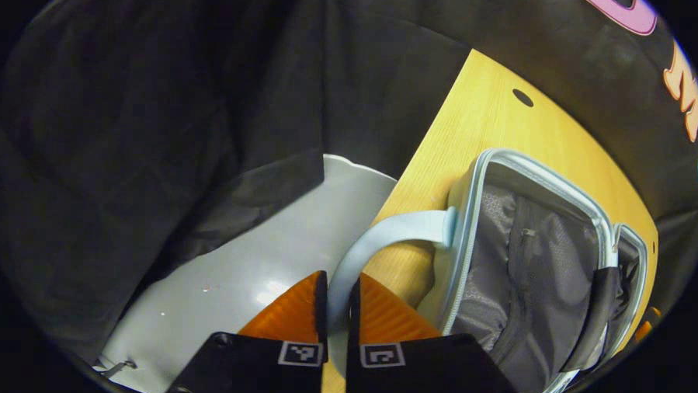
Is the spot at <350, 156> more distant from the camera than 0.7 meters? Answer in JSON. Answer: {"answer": true}
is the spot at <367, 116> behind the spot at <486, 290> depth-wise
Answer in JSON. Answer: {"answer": true}
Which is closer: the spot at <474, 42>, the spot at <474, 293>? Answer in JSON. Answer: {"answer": "spot at <474, 293>"}
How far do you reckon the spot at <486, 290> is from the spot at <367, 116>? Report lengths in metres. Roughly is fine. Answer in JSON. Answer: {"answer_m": 0.67}
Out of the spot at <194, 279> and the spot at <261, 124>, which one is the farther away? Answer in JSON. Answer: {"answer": "spot at <194, 279>"}
